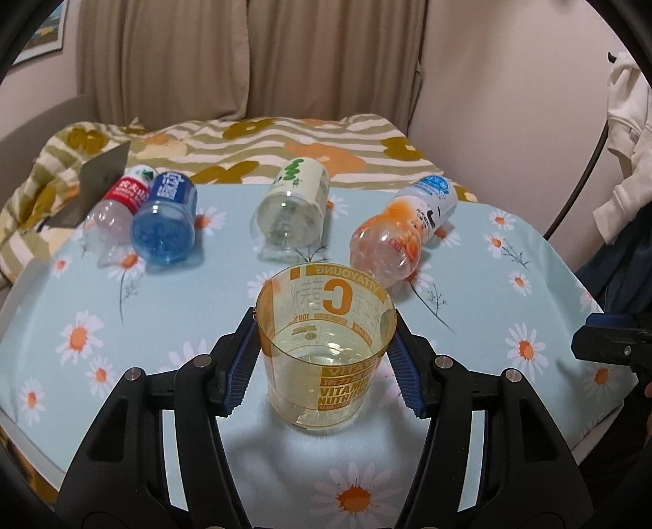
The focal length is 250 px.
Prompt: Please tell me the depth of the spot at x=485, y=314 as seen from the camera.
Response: 20.6 centimeters

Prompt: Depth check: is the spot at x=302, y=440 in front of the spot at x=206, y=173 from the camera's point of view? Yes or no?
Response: Yes

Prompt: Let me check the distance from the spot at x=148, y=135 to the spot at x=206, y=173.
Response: 77.8 centimeters

